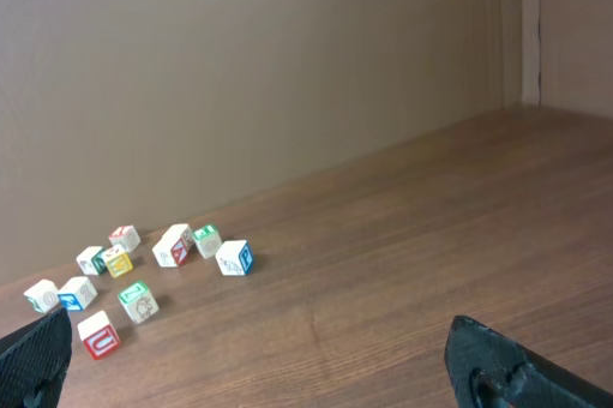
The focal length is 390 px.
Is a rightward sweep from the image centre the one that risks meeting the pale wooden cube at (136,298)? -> no
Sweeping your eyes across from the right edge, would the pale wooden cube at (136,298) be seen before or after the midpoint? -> after
